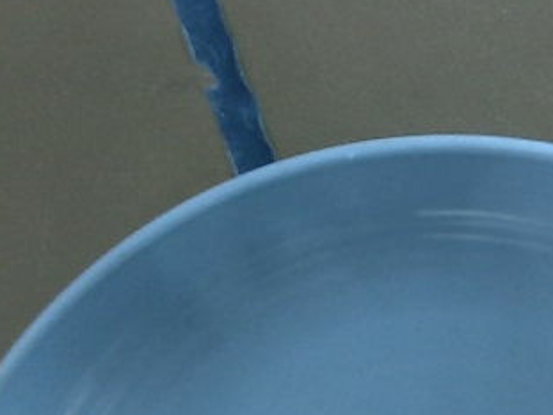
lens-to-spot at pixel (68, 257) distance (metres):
0.185
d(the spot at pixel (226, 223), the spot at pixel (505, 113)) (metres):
0.061
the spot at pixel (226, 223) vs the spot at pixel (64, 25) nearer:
spot at pixel (226, 223)
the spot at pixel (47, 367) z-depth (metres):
0.159
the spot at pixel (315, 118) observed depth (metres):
0.173
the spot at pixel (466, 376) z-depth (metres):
0.156
